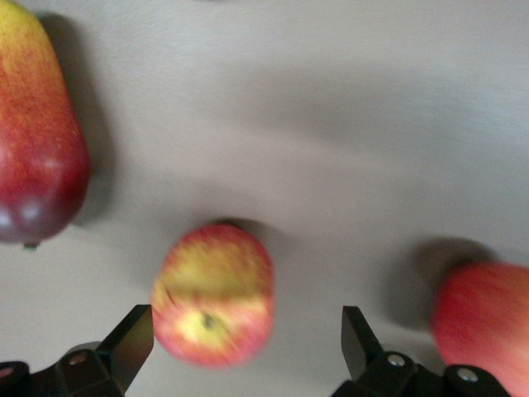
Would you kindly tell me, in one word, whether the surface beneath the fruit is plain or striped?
Plain
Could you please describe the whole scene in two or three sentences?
Three pieces of red and yellow fruit rest on a plain, pale grey surface: a mango-like fruit at the upper left, an apple near the lower middle, and a mostly red, apple-like fruit cut off at the right edge. Two black gripper fingers reach in from the bottom of the view. Soft shadows fall on the surface beside the fruit.
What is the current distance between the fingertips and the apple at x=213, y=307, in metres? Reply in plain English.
Straight-line range from the fingertips to the apple at x=213, y=307: 0.020 m.
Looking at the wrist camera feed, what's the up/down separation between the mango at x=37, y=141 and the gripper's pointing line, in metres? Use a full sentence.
The vertical component of the mango at x=37, y=141's offset from the gripper axis, in the wrist image, is 0.092 m up.
